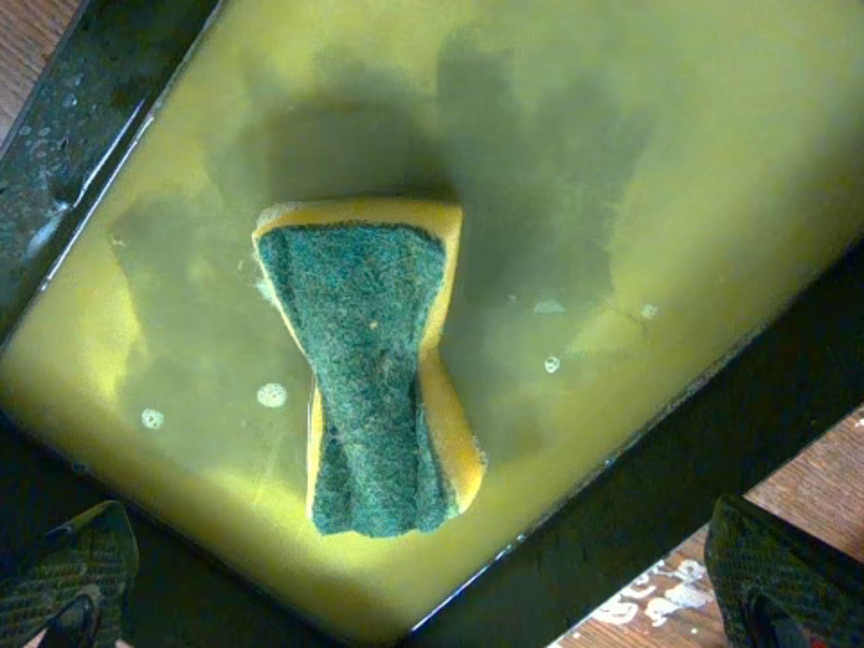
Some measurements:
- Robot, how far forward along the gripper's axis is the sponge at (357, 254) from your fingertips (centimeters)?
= 5.6
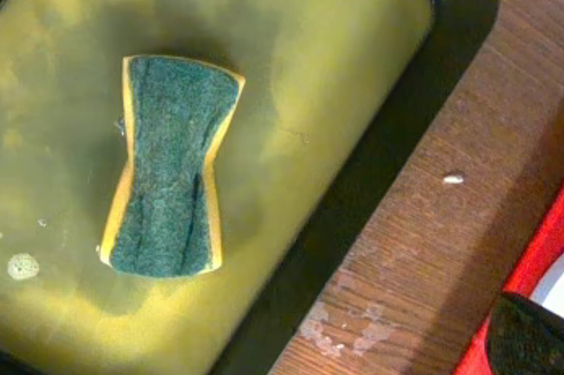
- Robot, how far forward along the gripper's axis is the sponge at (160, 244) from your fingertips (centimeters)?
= 10.6
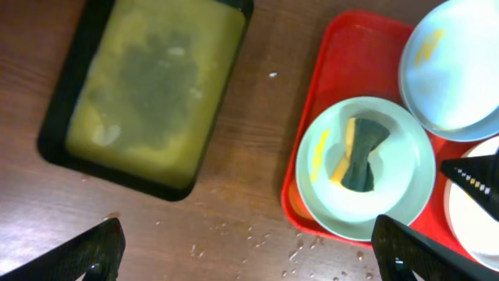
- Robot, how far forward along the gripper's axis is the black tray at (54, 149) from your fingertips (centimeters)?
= 19.7
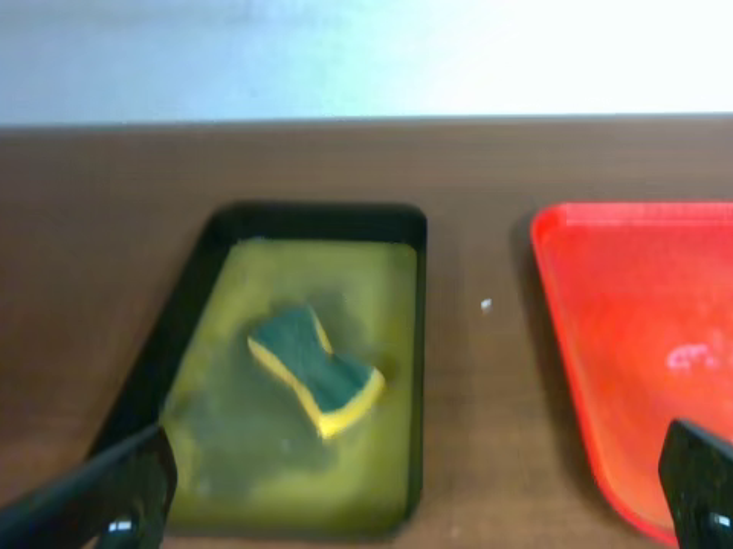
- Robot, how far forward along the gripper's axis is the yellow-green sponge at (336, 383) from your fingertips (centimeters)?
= 18.3
